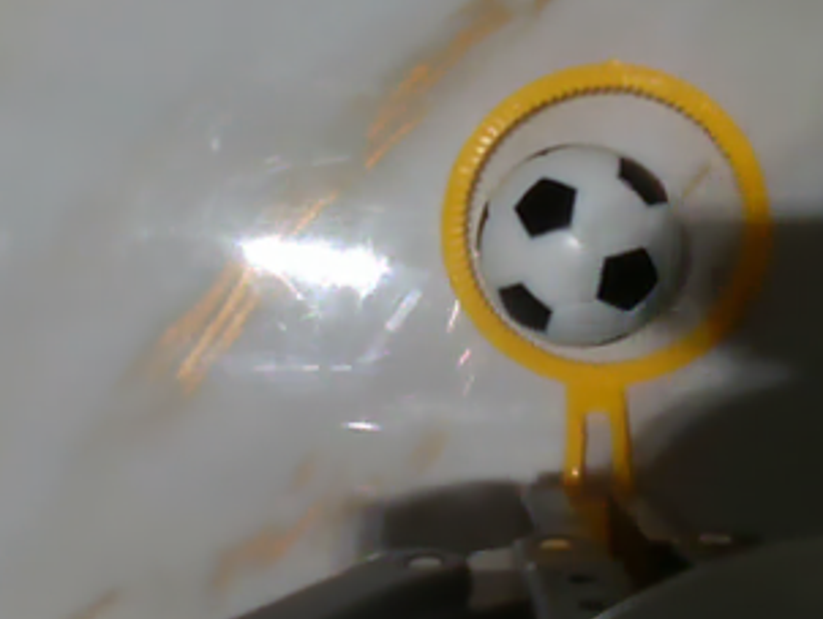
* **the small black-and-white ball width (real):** 3.4 cm
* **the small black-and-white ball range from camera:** 19.8 cm
